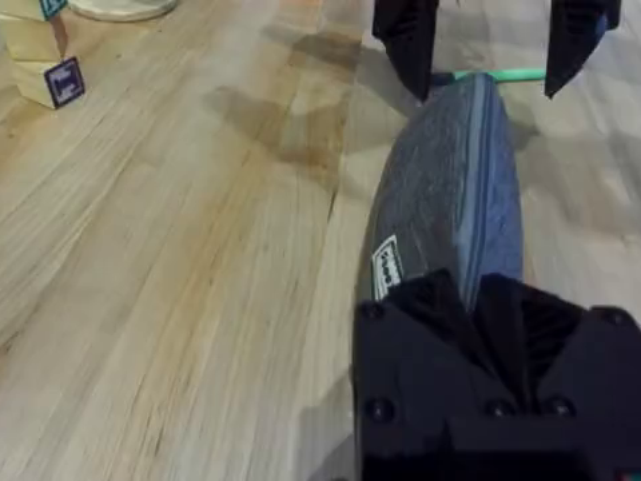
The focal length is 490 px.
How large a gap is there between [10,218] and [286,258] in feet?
0.52

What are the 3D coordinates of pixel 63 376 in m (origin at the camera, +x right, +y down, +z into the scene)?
(-0.118, 0.063, 0.230)

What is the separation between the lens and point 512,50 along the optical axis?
510mm

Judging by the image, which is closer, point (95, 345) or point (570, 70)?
point (95, 345)

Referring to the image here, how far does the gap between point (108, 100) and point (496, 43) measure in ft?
1.28

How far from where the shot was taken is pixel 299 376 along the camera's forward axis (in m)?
0.24

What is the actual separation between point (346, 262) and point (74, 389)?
0.505 ft

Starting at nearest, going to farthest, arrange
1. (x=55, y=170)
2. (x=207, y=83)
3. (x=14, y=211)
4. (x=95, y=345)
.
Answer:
1. (x=95, y=345)
2. (x=14, y=211)
3. (x=55, y=170)
4. (x=207, y=83)

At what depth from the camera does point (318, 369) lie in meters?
0.25

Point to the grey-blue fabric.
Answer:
(449, 187)

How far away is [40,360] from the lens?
0.23m

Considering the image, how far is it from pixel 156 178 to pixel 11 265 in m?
0.10

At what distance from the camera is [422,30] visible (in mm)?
362

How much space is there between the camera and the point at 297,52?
0.45 metres

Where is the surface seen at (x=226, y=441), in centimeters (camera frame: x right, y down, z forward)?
(-4.2, 9.0, 21.8)

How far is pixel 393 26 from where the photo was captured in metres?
0.37

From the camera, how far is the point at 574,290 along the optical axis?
0.30 metres

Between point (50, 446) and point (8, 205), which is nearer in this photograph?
point (50, 446)
